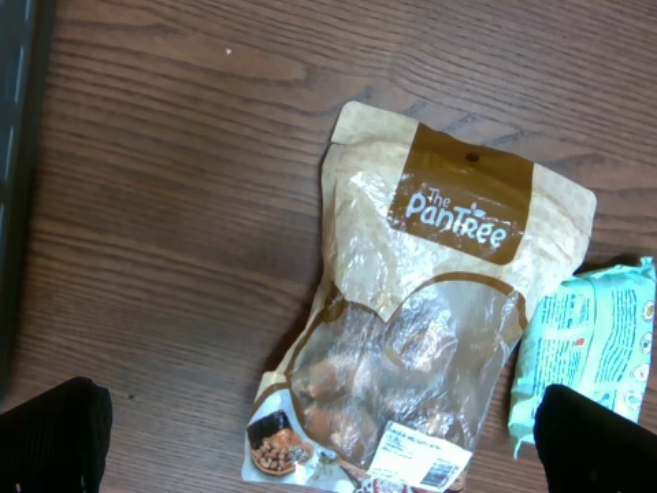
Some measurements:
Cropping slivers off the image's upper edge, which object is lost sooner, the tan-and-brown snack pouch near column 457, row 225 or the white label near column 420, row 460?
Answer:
The tan-and-brown snack pouch
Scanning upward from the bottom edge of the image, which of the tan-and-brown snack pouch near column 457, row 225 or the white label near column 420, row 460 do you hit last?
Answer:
The tan-and-brown snack pouch
